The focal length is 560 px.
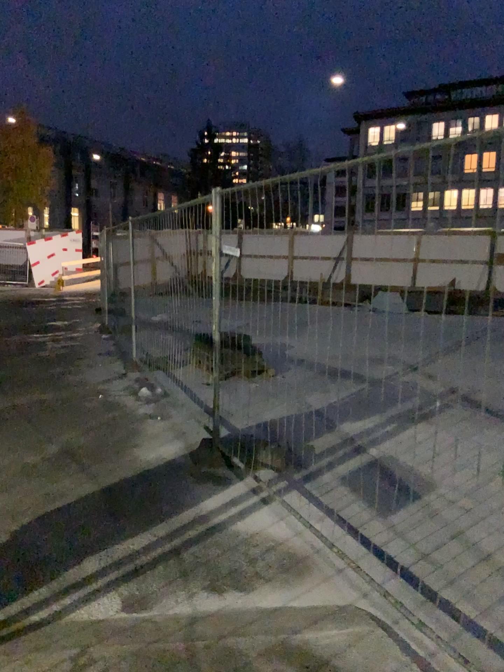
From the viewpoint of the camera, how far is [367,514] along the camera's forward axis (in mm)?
3324

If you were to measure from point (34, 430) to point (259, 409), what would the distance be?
227cm

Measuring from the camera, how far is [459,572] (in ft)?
8.89

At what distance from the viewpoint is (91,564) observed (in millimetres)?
2744

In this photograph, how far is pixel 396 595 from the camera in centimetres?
247

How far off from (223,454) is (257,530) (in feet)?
3.20

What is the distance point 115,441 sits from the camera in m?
4.40

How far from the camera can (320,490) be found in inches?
141

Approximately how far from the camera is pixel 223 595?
2.49 metres

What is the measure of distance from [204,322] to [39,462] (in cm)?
162

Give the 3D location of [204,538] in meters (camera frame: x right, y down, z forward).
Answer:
(-0.25, 1.13, 3.00)

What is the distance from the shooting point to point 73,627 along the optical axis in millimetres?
2270

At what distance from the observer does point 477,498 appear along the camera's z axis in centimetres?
347

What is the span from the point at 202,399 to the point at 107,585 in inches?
78.2

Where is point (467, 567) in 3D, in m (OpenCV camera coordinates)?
(1.07, 1.18, 2.76)

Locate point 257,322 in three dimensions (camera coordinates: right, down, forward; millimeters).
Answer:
(38, -35, 3412)

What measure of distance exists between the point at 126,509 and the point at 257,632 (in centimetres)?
133
